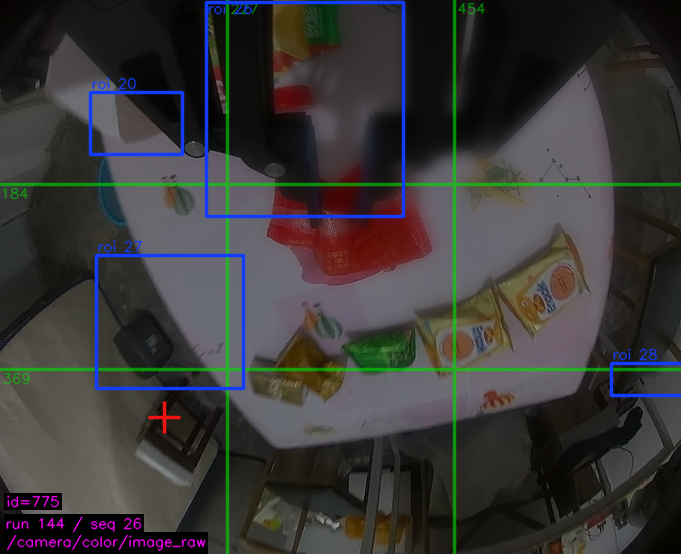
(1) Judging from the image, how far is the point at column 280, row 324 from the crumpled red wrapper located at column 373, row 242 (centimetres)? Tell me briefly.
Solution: Roughly 19.6cm in a straight line.
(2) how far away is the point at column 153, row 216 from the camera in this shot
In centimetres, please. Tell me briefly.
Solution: Roughly 25.5cm.
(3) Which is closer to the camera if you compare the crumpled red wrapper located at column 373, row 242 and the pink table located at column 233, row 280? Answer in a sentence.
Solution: The crumpled red wrapper sits closer.
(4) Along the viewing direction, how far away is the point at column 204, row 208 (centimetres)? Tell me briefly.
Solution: 24.3cm, roughly.
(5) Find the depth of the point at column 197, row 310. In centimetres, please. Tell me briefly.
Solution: Close to 31.2cm.
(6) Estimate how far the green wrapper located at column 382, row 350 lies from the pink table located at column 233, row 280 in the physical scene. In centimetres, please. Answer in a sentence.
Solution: I'd say 18.0cm.
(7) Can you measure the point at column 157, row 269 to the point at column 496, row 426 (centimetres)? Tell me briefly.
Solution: Close to 132.3cm.
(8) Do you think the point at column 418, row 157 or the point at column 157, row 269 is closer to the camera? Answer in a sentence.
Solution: That's the point at column 418, row 157.
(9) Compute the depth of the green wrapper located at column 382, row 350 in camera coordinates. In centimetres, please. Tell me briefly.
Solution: Close to 26.5cm.
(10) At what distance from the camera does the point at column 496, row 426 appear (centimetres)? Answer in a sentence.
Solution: That's 90.2cm.
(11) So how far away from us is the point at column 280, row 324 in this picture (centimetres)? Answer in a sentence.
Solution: The camera is 29.8cm from the point at column 280, row 324.
